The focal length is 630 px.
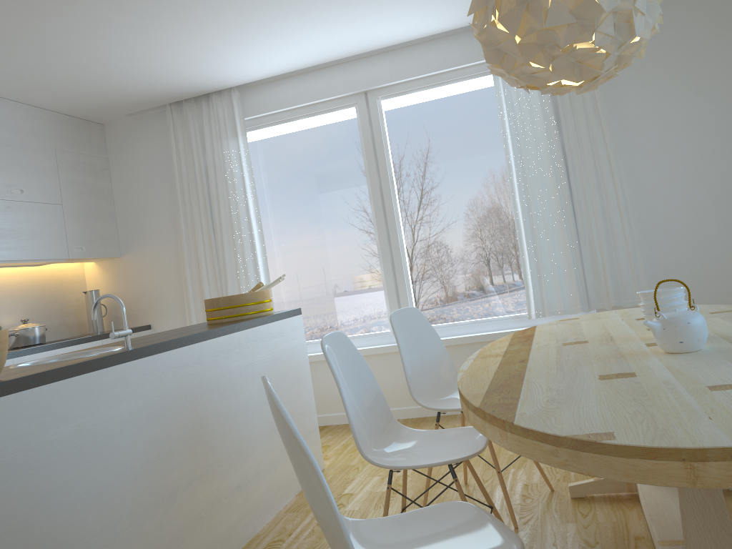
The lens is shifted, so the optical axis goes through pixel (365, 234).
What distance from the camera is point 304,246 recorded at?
16.4 ft

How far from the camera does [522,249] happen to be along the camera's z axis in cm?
438

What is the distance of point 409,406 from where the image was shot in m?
4.63

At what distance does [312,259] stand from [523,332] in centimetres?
244

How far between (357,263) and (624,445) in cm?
379

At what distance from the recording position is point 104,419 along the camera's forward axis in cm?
209

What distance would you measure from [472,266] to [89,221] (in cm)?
305

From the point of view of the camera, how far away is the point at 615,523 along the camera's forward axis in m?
2.42

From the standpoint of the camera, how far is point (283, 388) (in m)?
3.38

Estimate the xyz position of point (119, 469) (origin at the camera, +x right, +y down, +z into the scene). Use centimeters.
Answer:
(-83, 78, 211)

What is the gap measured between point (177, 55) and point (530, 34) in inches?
113

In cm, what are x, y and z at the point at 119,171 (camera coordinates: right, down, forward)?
(-210, -53, 538)

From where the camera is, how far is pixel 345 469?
143 inches

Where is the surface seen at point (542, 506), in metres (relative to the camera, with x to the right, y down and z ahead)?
(0.75, 1.16, 2.69)

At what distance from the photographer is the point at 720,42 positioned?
4079 mm

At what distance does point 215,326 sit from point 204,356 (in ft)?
1.29

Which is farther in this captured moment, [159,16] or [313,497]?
[159,16]

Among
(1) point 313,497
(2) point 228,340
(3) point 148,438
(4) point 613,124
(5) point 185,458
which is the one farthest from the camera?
(4) point 613,124

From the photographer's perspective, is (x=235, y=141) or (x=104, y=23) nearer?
(x=104, y=23)

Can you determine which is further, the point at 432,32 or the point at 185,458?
the point at 432,32

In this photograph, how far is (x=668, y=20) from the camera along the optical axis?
4.17 meters

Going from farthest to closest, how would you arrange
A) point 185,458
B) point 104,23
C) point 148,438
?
point 104,23
point 185,458
point 148,438

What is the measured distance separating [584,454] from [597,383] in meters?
0.47
